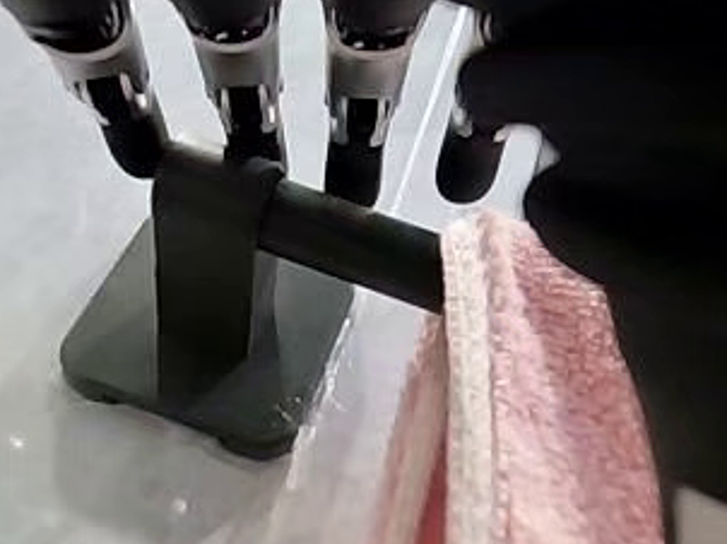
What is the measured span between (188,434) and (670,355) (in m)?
0.18

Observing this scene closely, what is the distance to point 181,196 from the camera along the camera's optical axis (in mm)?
178

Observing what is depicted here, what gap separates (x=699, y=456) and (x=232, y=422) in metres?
0.16

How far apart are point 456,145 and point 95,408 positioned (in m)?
0.13

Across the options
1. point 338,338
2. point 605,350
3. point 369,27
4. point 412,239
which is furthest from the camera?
point 338,338

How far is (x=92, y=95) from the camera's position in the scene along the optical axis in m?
0.15

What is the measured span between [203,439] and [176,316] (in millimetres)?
39

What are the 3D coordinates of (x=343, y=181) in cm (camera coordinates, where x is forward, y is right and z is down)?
(19.7, -0.6, -2.3)

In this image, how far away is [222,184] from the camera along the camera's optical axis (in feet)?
0.58

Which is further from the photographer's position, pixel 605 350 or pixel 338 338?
pixel 338 338

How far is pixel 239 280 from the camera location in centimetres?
19.0

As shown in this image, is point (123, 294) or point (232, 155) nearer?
point (232, 155)

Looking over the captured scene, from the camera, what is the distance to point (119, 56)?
0.473 feet

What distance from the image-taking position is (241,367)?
220 mm

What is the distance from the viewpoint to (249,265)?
0.609ft

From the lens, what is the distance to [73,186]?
0.27m

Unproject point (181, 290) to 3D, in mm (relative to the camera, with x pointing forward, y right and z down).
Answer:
(199, -49, 5)
